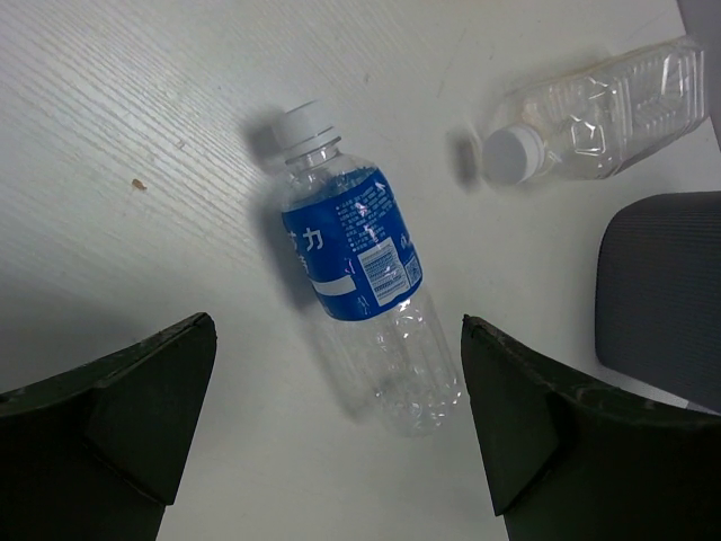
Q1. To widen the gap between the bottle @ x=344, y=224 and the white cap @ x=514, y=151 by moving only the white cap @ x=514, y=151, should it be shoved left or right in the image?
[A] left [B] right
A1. B

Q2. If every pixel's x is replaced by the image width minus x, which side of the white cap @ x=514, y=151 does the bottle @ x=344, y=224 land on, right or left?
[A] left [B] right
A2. B

